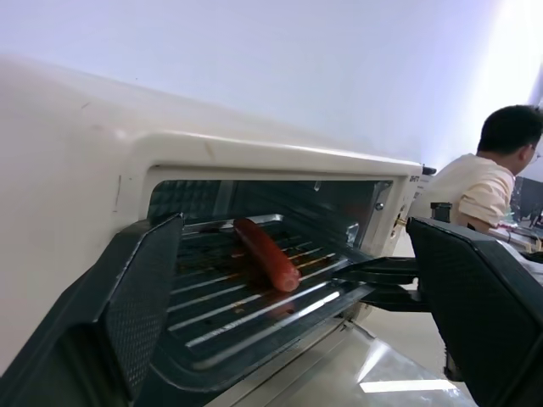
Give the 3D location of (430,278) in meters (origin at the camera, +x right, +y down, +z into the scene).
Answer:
(0.041, 0.019, 0.085)

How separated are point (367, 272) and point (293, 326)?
8.6 centimetres

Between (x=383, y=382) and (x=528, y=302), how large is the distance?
0.956 feet

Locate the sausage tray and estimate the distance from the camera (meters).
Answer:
[254, 300], 0.212 meters

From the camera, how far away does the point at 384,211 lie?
0.328 m

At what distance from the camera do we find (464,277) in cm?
7.2

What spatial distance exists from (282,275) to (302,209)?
157mm

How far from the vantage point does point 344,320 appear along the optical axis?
0.361 m

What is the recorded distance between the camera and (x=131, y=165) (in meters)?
0.088

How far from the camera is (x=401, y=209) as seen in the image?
0.347 m

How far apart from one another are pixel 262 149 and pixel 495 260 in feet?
0.291

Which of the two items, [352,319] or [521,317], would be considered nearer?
[521,317]

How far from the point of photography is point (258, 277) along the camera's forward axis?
240 millimetres

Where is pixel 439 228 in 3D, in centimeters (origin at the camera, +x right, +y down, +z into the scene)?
(4.3, 0.6, 8.5)

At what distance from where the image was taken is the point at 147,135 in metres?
0.090

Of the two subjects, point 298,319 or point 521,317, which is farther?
point 298,319

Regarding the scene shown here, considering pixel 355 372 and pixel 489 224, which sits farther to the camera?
pixel 489 224

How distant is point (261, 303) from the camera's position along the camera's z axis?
21.0 cm
